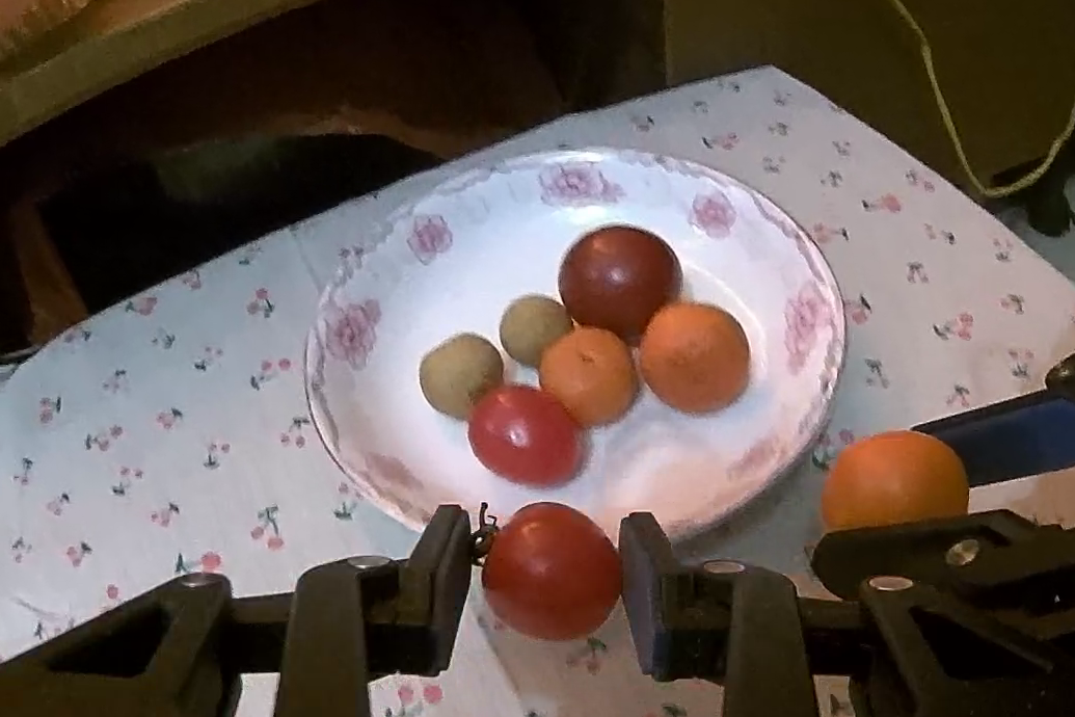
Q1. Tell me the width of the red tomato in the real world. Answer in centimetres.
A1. 2.9 centimeters

